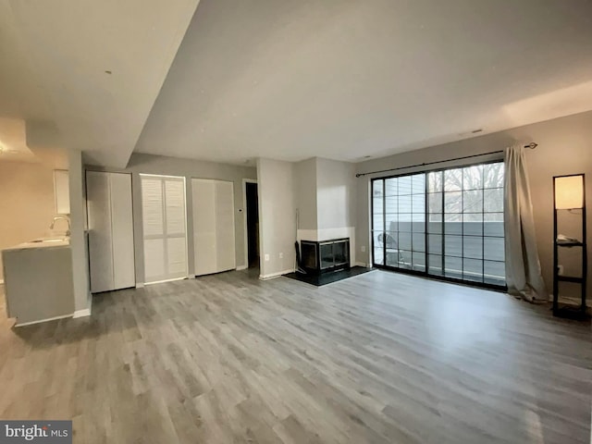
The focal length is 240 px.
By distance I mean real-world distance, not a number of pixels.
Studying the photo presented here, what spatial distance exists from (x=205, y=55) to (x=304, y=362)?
8.63 ft

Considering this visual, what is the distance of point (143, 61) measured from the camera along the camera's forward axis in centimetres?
144

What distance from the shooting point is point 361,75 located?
2.16m

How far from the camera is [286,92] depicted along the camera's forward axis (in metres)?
2.41

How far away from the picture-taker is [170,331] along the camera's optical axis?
2.78 m

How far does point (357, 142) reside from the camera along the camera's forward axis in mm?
4301

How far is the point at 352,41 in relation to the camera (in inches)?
67.6

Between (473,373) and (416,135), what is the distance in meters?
3.36

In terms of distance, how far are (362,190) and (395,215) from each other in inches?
39.6

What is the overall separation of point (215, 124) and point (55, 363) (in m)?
2.99

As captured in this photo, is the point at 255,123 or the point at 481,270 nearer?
the point at 255,123

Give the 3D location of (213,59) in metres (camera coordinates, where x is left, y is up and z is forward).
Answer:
(0.64, 1.26, 1.87)

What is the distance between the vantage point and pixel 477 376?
6.25ft

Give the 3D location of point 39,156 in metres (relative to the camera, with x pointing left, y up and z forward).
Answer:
(3.95, 1.00, 3.71)

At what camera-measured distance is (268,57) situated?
6.11 feet

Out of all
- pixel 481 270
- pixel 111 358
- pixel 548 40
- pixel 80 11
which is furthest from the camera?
pixel 481 270

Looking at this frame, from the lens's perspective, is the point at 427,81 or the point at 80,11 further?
the point at 427,81

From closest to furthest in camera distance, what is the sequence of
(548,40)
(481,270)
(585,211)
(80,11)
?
(80,11), (548,40), (585,211), (481,270)

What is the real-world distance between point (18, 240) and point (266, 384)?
628 cm

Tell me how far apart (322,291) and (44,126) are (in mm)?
4203

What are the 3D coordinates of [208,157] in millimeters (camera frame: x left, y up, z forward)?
(1822, 1340, 5023)

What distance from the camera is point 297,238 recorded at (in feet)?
18.8

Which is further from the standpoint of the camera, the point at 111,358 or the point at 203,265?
the point at 203,265
